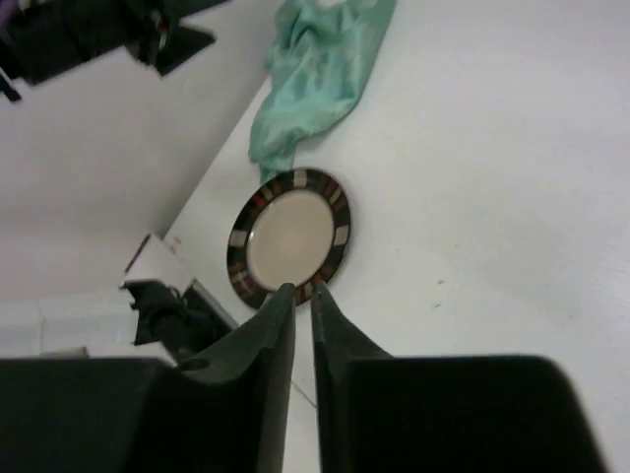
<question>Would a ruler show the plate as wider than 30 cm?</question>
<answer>no</answer>
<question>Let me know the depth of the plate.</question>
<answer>The plate sits about 57.8 cm away.</answer>
